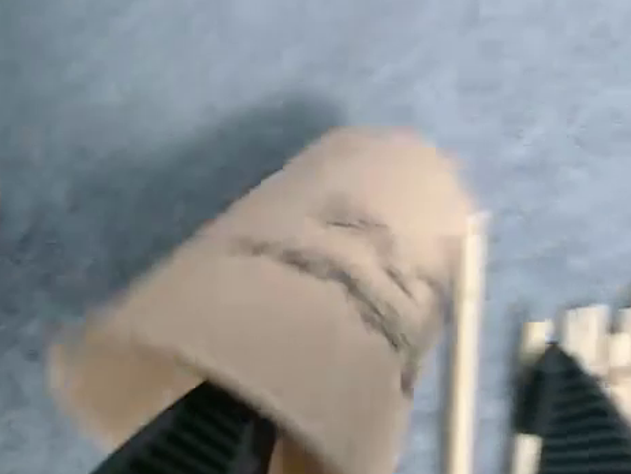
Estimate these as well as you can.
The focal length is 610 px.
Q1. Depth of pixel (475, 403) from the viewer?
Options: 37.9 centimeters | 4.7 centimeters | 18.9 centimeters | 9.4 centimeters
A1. 18.9 centimeters

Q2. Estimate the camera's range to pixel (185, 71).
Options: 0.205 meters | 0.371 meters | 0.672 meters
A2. 0.205 meters

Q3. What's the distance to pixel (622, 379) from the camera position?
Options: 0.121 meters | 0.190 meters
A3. 0.190 meters

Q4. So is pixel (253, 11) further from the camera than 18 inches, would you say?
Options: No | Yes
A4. No

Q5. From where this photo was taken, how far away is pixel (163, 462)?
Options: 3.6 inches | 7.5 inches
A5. 3.6 inches

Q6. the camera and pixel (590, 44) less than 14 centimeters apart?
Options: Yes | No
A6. No

